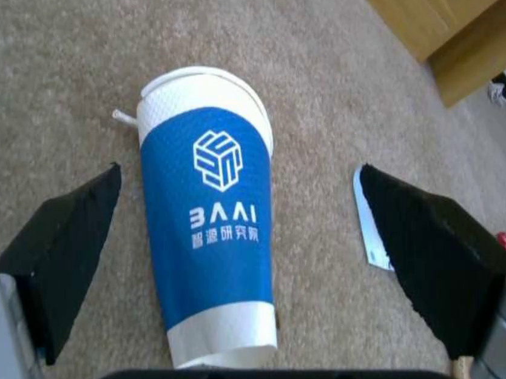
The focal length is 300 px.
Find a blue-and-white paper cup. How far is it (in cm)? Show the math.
Position in the image: (202, 122)
Edge pixels: (148, 224), (271, 212)
Span in pixels = √((271 - 148)² + (224 - 212)²) = 124 px
Physical span ≈ 7.4 cm
Depth = focal length · physical span / span in pixels = 300 · 7.4 / 124 = 17.9 cm
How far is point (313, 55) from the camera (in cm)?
40.6
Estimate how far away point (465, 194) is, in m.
0.56
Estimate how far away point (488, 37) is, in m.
0.65
